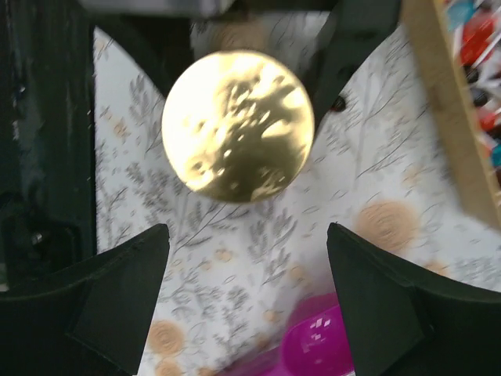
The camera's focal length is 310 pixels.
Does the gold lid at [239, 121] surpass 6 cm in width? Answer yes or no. Yes.
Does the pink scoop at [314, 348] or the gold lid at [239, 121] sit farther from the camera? The pink scoop.
